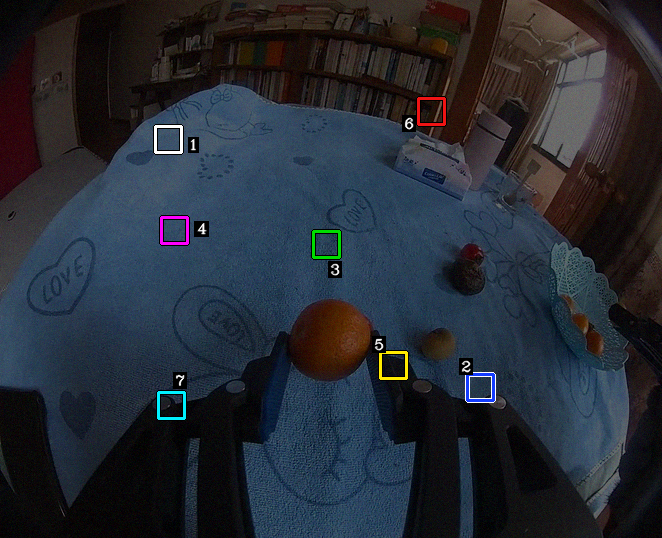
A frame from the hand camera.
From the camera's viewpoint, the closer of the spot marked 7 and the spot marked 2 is the spot marked 7.
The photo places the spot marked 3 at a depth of 239 millimeters.
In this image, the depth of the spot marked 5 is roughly 91 millimeters.
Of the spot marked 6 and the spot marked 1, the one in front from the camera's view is the spot marked 1.
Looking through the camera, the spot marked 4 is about 205 millimeters away.
